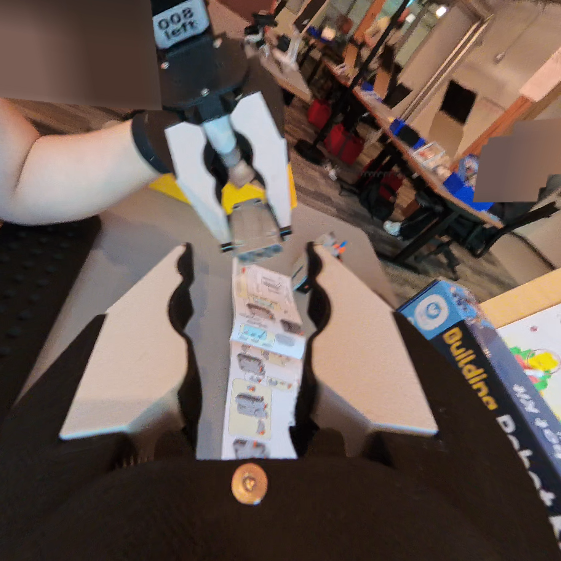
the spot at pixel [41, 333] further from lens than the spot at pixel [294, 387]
no

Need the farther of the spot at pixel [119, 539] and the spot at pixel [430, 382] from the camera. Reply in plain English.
I'd go with the spot at pixel [430, 382].

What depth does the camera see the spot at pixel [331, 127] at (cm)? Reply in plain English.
Roughly 434.8 centimeters.

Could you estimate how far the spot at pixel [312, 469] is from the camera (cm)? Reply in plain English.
5.4 centimeters.

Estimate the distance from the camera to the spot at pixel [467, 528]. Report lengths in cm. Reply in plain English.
Estimated at 4.9 centimeters.

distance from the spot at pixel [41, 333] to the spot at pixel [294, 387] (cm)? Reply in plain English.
They're about 32.4 centimeters apart.

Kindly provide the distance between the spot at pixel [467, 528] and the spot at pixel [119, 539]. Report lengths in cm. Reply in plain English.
I get 5.1 centimeters.

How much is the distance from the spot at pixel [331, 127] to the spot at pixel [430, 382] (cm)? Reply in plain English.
They're about 485.7 centimeters apart.

